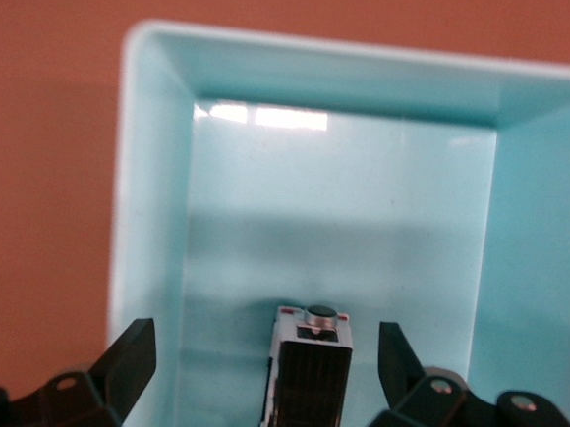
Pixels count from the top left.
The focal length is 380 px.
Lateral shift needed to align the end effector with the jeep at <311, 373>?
2.1 centimetres to the right
